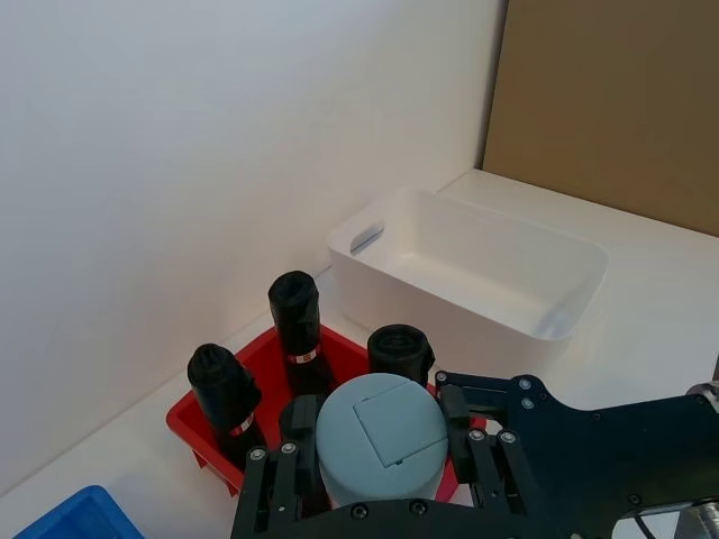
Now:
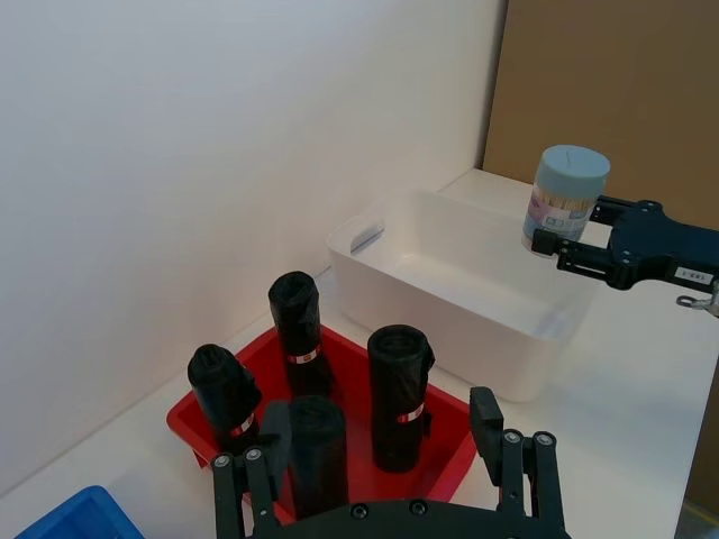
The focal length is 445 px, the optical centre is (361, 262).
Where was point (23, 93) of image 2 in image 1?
[22, 92]
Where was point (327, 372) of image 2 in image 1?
[326, 371]
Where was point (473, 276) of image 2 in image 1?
[473, 276]
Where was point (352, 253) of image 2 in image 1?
[352, 252]
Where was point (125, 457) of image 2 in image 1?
[124, 457]
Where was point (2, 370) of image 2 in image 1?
[1, 369]
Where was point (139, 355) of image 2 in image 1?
[139, 355]
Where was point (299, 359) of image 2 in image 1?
[299, 359]
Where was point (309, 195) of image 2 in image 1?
[309, 195]
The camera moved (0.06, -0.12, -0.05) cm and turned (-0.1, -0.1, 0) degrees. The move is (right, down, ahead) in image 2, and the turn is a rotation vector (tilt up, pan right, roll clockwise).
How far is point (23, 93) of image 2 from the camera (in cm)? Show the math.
Same point in image 1: (22, 92)
Lens distortion: small
Corrected for the turn = (22, 92) rotated by (0.1, 0.1, 0) degrees = (23, 91)
Shift in y = 91 - 93 = -2 px, too small to triangulate
Depth by eye: about 31.5 cm
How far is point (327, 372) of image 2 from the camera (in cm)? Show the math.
Same point in image 1: (326, 371)
Lens distortion: small
Corrected for the turn = (326, 371) rotated by (0.1, 0.1, 0) degrees = (327, 370)
Shift in y = 370 - 372 = -2 px, too small to triangulate
Depth by eye: about 46.4 cm
